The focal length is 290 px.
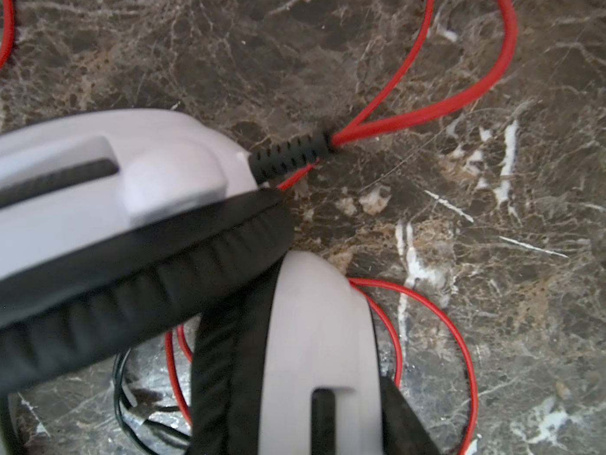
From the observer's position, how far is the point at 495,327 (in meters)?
0.16

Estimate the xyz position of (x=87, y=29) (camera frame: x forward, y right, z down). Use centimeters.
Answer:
(14.1, -10.2, -8.8)

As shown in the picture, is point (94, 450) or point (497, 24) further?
point (94, 450)

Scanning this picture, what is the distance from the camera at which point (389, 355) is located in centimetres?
16.1

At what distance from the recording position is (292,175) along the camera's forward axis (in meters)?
0.15

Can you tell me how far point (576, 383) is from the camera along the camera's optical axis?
16.4 cm

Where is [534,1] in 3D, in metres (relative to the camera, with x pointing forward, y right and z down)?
(0.139, 0.113, -0.103)

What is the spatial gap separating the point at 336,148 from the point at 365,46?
47 millimetres

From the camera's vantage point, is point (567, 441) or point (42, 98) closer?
point (42, 98)

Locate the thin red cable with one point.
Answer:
(489,79)

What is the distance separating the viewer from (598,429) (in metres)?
0.17

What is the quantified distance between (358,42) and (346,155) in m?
0.05

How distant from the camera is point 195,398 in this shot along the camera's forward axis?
0.221ft

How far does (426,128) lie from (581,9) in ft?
0.30

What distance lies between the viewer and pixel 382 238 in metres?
0.15

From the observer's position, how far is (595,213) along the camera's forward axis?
15.1cm

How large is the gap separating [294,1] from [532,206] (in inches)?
6.10
